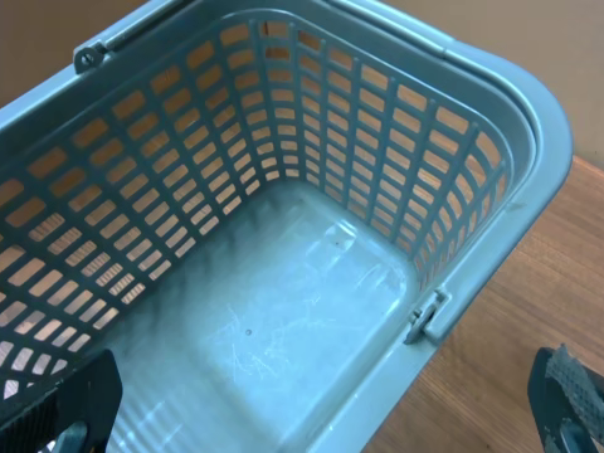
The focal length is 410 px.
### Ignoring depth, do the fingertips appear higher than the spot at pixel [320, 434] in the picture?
Yes.

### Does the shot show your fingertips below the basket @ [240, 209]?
Yes.

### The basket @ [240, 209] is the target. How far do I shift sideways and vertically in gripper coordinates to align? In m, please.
Left 0.104 meters and down 0.127 meters.

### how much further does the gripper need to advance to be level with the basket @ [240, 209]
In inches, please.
15.1 inches.

